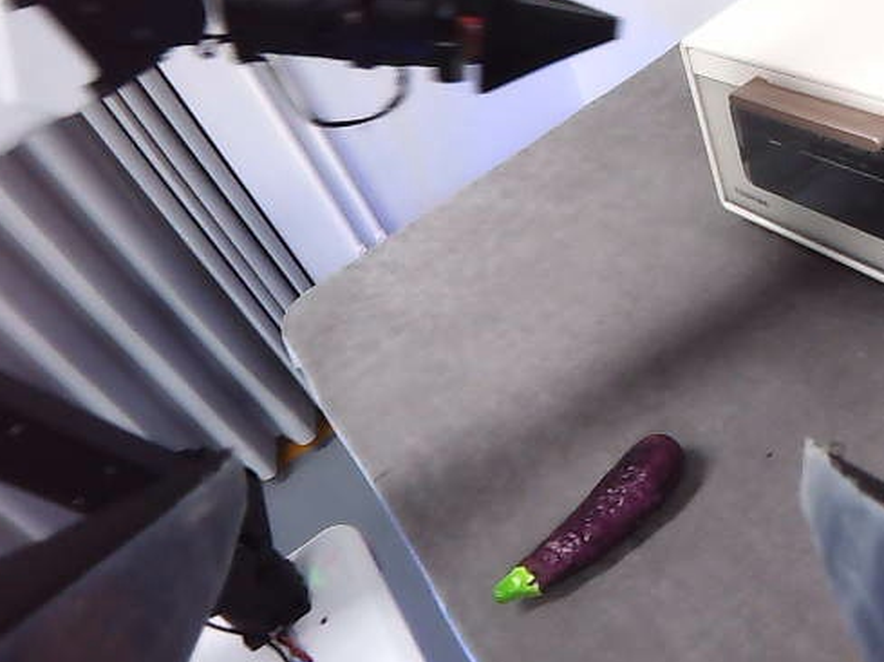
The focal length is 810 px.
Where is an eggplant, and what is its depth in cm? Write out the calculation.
Pixel: (642, 478)
Edge pixels: (523, 598), (676, 445)
Apparent span = √((676 - 523)² + (598 - 445)²) = 216 px
True span ≈ 15.2 cm
Distance from the camera = focal length · true span / apparent span = 810 · 15.2 / 216 = 57.0 cm
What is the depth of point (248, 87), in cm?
143.3
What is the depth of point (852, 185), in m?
0.602
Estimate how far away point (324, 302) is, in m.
0.935
